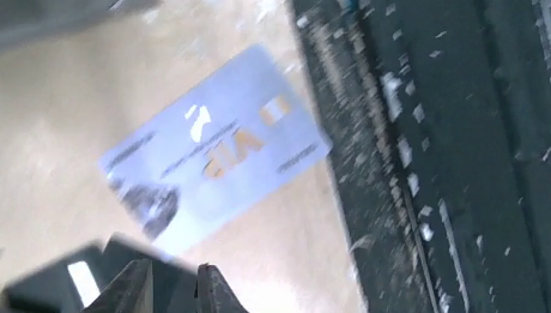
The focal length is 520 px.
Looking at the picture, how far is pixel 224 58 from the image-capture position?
212 mm

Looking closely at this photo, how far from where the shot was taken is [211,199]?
0.218 m

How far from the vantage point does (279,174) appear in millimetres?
218

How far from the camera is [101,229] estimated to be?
0.713 feet

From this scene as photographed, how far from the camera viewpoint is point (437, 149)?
21.6 cm

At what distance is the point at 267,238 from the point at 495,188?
93mm

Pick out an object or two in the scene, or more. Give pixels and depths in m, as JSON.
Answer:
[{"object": "silver card", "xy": [218, 148], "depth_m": 0.215}]

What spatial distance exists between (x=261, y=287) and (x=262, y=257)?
0.014 m

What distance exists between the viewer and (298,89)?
214 millimetres

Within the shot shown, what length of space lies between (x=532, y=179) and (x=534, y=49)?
0.050 meters

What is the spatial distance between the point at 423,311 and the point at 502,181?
0.062 meters

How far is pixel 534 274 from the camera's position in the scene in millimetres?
222

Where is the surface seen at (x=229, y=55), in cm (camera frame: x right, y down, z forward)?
(-2.0, -4.1, 21.2)

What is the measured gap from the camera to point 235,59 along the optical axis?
0.211 metres

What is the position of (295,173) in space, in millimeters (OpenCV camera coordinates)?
(7, 7, 218)
